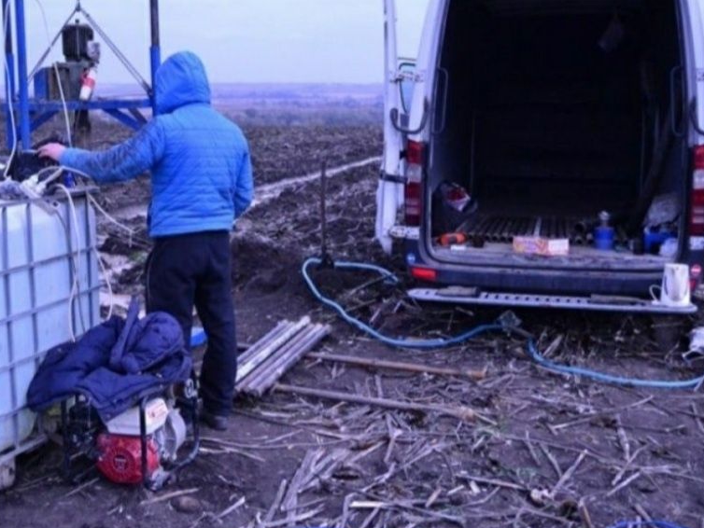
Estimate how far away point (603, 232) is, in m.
7.559
